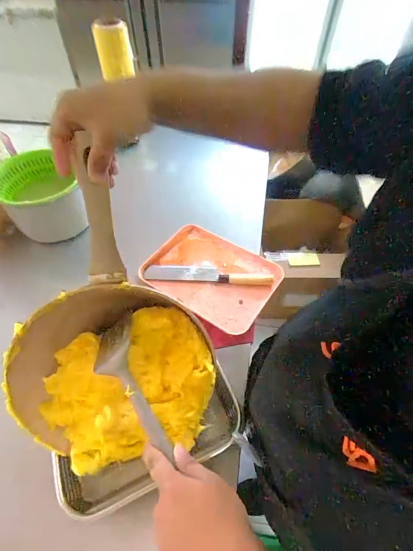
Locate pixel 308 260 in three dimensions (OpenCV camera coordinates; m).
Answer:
(0.443, -0.064, 1.269)

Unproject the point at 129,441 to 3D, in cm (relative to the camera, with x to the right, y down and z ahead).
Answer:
(-12.5, 26.9, 47.4)

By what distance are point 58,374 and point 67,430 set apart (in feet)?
0.289

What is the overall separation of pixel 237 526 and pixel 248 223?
69.2 centimetres

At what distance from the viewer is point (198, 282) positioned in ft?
2.252

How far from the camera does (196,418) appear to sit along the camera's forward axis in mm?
454

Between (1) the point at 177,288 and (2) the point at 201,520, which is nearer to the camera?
(2) the point at 201,520

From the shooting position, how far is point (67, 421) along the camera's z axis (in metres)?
0.456

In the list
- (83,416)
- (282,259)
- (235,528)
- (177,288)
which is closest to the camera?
(235,528)

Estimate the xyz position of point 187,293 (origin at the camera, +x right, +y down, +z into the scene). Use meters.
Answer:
(-0.044, 0.042, 0.671)

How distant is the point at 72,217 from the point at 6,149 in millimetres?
263

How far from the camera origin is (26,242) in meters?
0.781

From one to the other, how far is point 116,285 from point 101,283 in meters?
0.021

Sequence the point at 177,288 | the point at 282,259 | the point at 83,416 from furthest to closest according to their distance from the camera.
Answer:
the point at 282,259, the point at 177,288, the point at 83,416

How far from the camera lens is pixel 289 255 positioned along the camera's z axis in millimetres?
1279

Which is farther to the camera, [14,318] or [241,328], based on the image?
[14,318]

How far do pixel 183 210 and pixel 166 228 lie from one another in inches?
2.91

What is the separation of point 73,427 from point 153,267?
0.371 m

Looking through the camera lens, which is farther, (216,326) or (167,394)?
(216,326)

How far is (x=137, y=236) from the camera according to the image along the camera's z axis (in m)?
0.801

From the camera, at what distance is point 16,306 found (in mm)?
798

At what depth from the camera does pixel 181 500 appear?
28.1 cm

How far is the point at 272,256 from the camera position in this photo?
1262 millimetres
